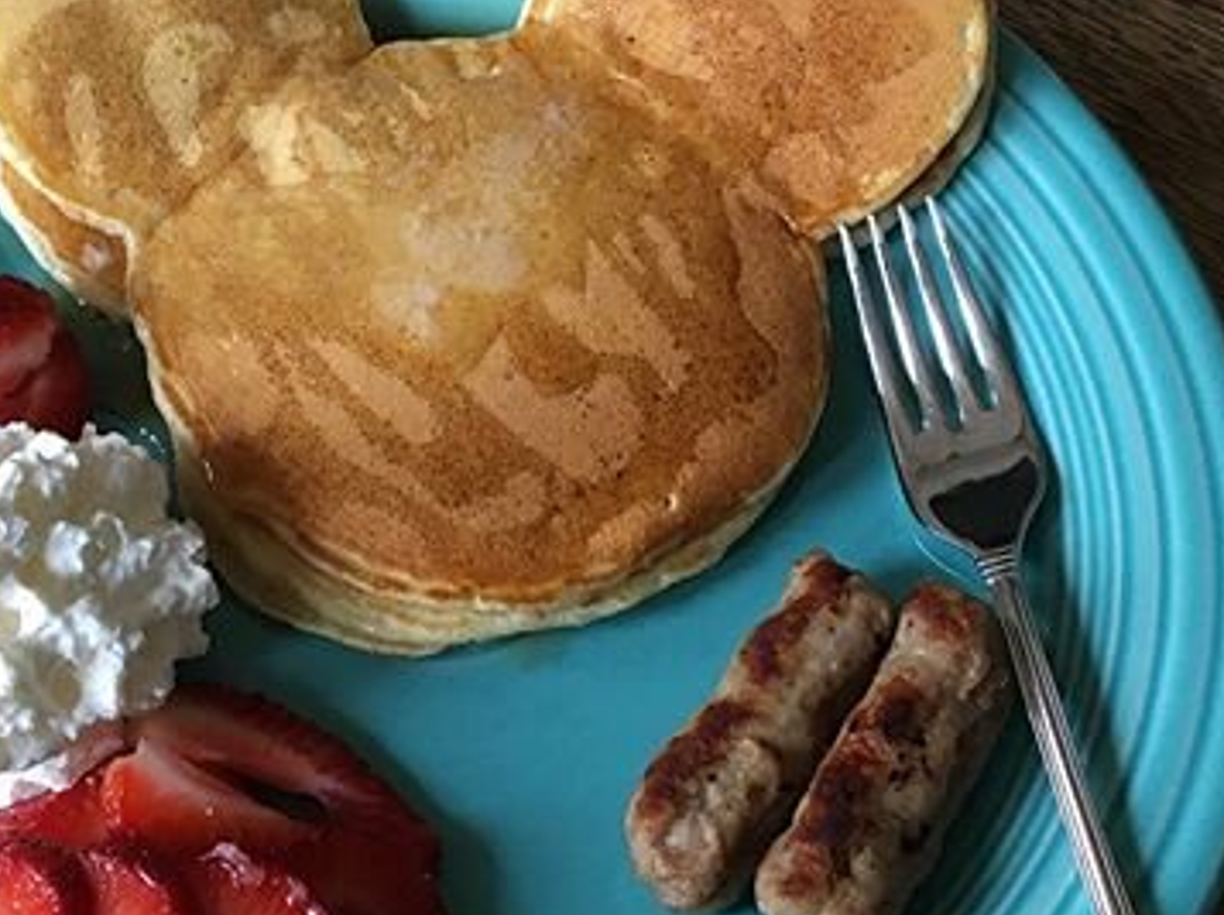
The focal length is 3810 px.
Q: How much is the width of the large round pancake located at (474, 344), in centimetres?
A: 11.3
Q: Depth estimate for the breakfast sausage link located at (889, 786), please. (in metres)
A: 0.589
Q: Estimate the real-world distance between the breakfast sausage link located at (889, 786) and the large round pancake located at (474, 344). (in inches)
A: 4.1
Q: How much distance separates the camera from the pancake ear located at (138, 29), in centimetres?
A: 64.6
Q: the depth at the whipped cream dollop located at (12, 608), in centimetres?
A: 58.4
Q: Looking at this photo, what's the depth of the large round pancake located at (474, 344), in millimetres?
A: 634
